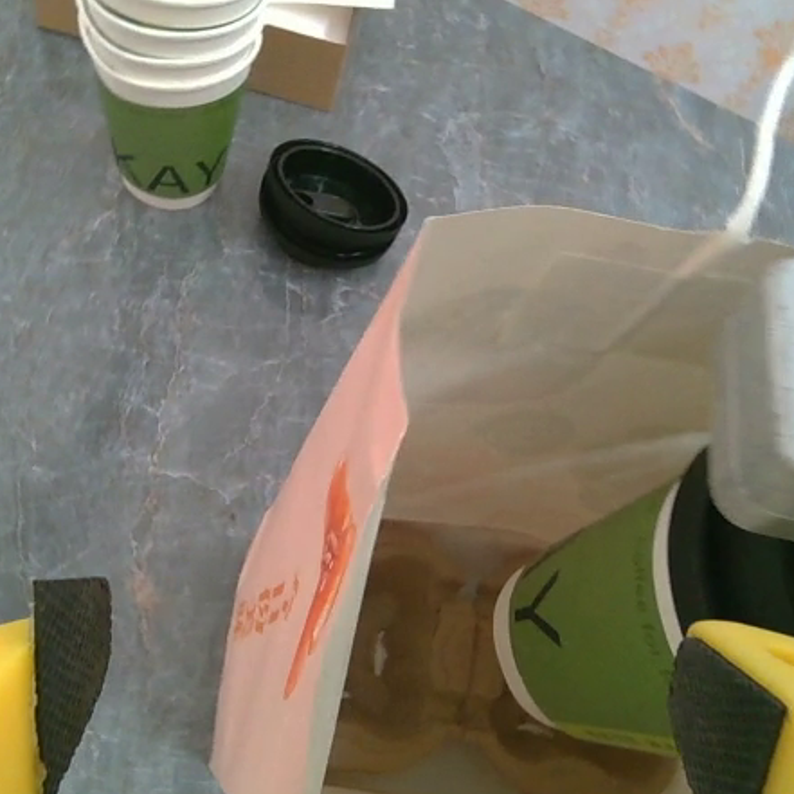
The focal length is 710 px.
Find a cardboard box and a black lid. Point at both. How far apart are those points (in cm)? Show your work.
Cardboard box: pixel (299, 65), depth ~ 47.1 cm
Black lid: pixel (312, 180), depth ~ 44.9 cm
Difference in the image plane ~ 8.5 cm
Depth difference = 47.1 - 44.9 = 2.2 cm
Straight-line distance = sqrt(difference in the image plane**2 + depth difference**2) = sqrt(8.5**2 + 2.2**2) = 8.8 cm
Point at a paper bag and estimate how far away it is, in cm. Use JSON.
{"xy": [479, 425], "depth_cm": 25.5}
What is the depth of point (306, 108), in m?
0.501
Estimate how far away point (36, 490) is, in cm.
35.1
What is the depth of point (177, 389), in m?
0.391
